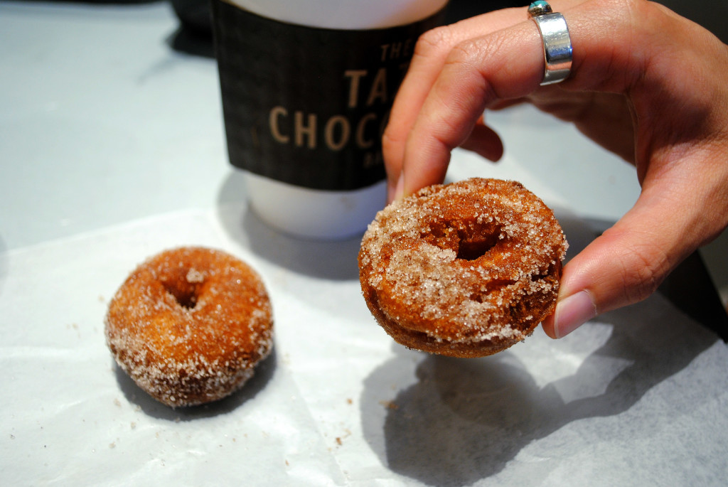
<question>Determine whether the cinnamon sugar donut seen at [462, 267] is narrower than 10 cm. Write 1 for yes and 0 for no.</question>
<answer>1</answer>
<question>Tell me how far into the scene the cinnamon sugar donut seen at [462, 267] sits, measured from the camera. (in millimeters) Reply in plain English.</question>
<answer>In camera coordinates, the cinnamon sugar donut seen at [462, 267] has a depth of 209 mm.</answer>
